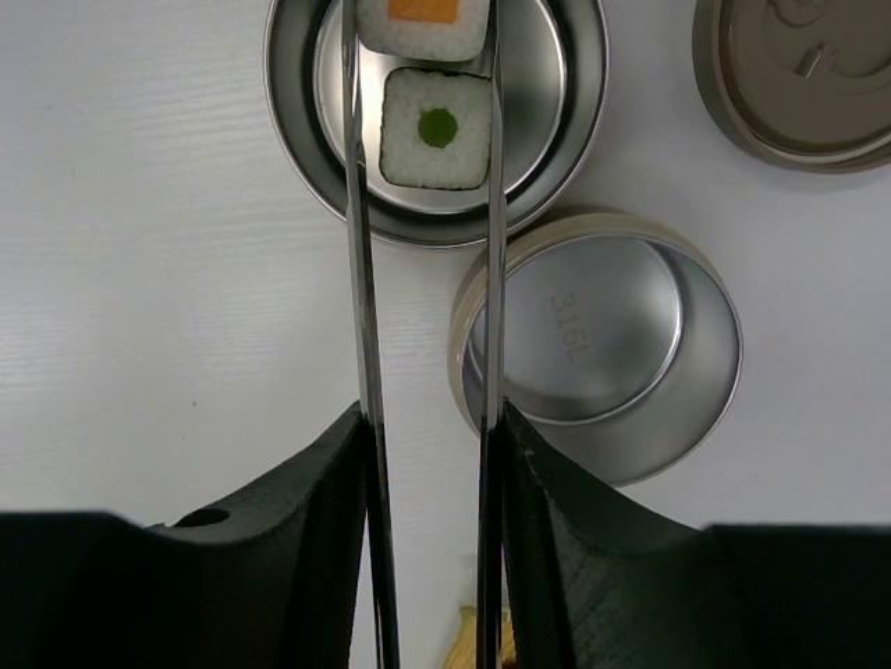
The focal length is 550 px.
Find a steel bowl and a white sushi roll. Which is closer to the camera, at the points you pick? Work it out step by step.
Steel bowl: at (623, 335), depth ~ 25.4 cm
White sushi roll: at (409, 28), depth ~ 16.2 cm
Compare the depths: 16.2 < 25.4
Answer: white sushi roll
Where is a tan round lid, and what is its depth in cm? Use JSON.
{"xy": [794, 73], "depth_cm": 21.3}
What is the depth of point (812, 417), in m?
0.28
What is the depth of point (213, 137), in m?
0.23
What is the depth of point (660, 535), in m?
0.06
